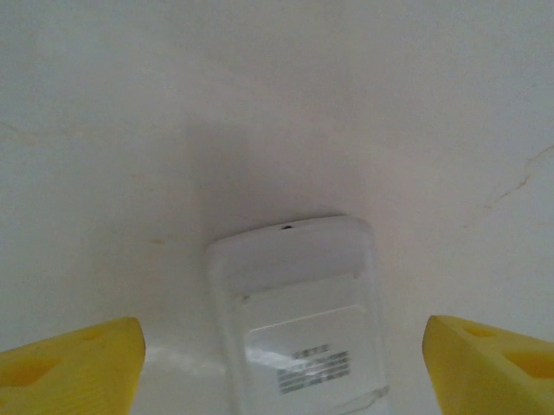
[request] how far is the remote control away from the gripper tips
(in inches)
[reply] 0.6 inches
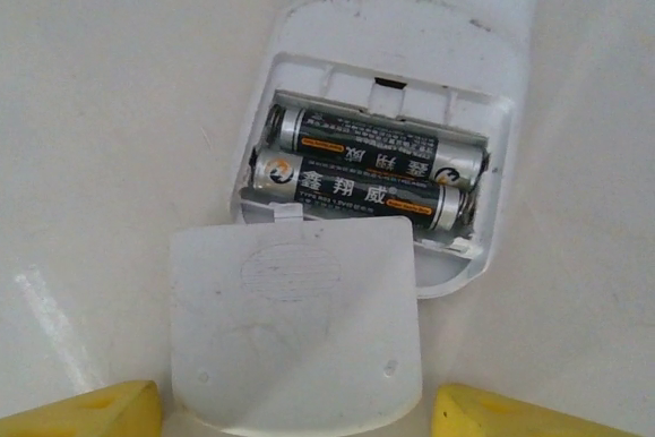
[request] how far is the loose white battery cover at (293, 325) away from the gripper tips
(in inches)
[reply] 0.9 inches
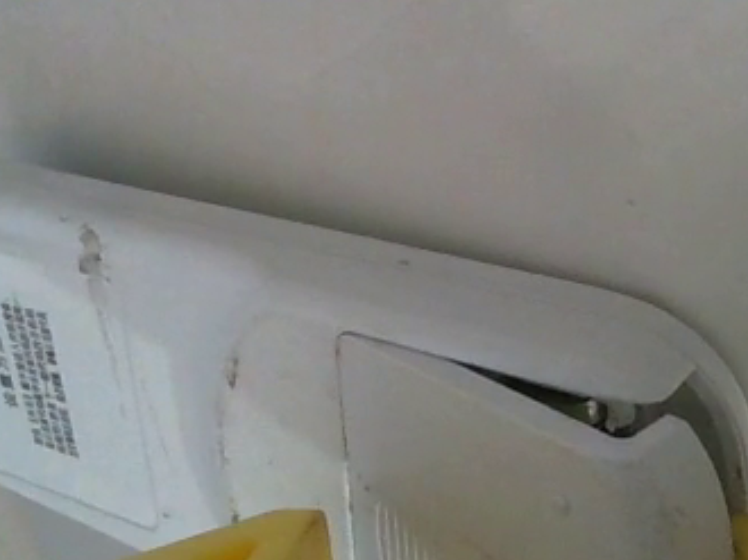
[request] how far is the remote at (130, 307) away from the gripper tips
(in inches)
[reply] 2.3 inches
